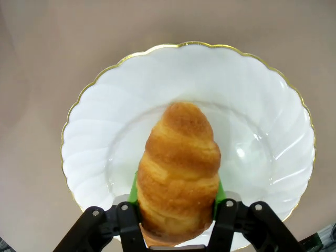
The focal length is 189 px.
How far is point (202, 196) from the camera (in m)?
0.101
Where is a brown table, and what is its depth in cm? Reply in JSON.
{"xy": [37, 62], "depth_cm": 12.3}
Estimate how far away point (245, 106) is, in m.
0.113
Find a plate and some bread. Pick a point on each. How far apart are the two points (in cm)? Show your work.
Plate: at (262, 105), depth ≈ 11.1 cm
Bread: at (179, 174), depth ≈ 9.9 cm
Difference across the image ≈ 6.8 cm
Depth difference = 11.1 - 9.9 = 1.2 cm
Straight-line distance = √(difference across the image² + depth difference²) = √(6.8² + 1.2²) = 6.9 cm
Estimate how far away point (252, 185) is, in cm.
14.3
